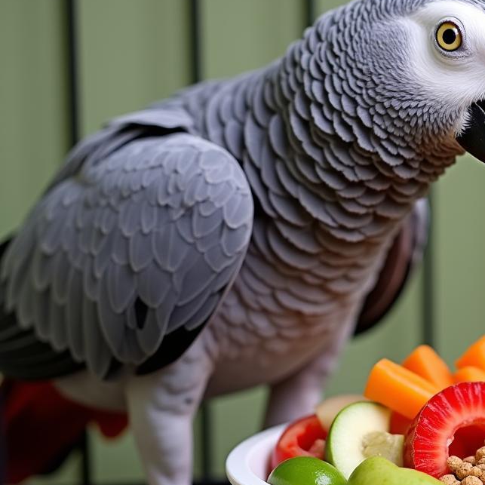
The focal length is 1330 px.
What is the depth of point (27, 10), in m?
0.588
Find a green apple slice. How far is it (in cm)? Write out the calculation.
Location: (361, 437)
Endpoints: (324, 451), (388, 427)
Span in the image = √((388 − 324)² + (451 − 427)²) = 68 px
True span ≈ 2.0 cm
Depth = focal length × true span / span in the image = 1330 × 2.0 / 68 = 39.1 cm
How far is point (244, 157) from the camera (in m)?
0.448
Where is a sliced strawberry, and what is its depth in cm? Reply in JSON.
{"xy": [467, 422], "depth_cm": 38.8}
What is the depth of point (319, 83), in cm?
42.6
